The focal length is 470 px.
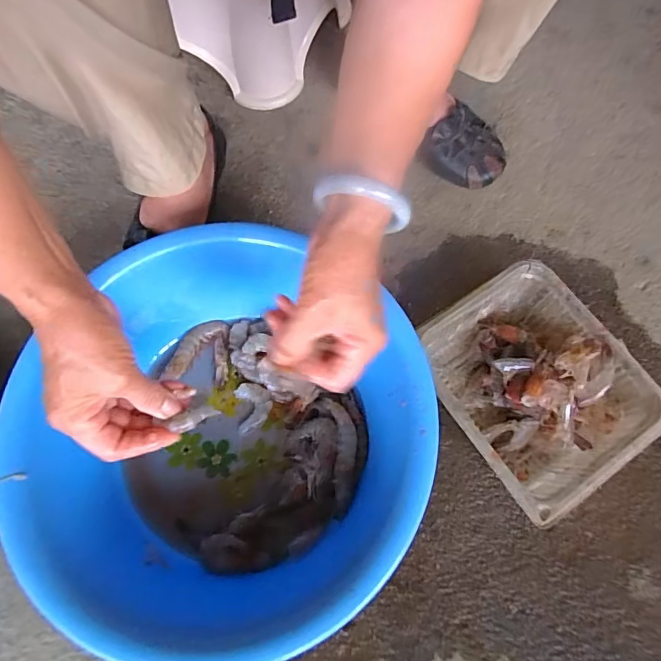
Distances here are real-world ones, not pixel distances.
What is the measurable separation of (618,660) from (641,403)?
0.222 metres

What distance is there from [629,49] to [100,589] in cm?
87.6

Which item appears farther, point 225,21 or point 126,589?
point 225,21

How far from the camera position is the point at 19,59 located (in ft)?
0.722

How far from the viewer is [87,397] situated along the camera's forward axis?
1.016ft

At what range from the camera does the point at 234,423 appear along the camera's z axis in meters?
0.476

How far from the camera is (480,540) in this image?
44.6 centimetres

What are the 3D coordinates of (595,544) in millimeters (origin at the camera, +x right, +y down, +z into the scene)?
(248, 199, 446)

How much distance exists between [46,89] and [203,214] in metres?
0.244

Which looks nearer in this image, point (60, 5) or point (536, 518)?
point (60, 5)

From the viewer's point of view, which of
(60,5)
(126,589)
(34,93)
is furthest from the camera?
(126,589)

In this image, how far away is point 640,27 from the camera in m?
0.653

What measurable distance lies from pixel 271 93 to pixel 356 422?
44.5 centimetres

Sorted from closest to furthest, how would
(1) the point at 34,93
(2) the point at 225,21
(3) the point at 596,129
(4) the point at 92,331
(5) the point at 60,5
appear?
(5) the point at 60,5 → (1) the point at 34,93 → (4) the point at 92,331 → (2) the point at 225,21 → (3) the point at 596,129

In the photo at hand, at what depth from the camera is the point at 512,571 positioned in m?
0.437

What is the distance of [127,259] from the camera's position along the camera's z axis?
0.407m

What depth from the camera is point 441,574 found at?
0.440 metres

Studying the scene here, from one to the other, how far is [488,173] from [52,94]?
1.506 feet

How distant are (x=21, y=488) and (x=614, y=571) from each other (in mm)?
509

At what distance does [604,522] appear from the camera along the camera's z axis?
0.454 m

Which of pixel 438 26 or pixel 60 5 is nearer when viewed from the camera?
pixel 60 5

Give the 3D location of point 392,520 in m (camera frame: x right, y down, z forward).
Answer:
(0.045, 0.138, 0.346)

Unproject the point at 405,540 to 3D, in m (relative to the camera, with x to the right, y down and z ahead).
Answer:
(0.053, 0.148, 0.336)
